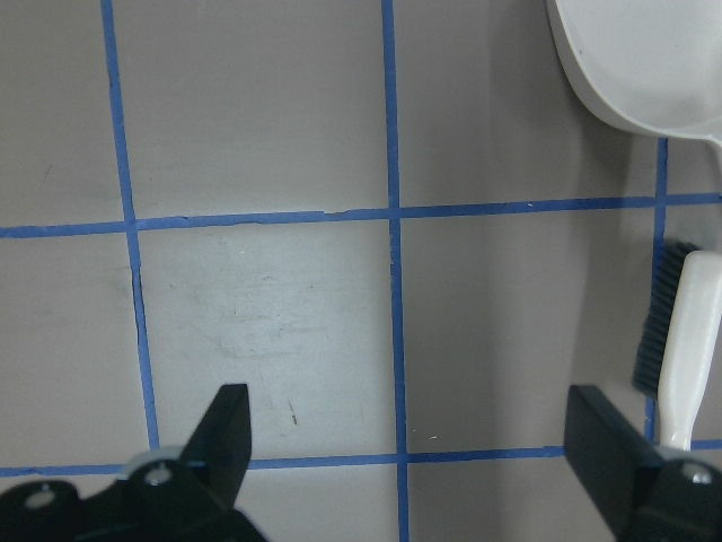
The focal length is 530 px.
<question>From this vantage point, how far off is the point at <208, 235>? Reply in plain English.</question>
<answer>Somewhere near 47.6 cm.</answer>
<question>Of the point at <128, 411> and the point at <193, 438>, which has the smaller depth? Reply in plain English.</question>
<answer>It looks like the point at <193, 438> is nearer.</answer>
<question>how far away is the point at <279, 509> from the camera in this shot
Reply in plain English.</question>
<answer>It's roughly 51.6 cm from the lens.</answer>
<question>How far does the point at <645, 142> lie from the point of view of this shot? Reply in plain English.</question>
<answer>That's 46.4 cm.</answer>
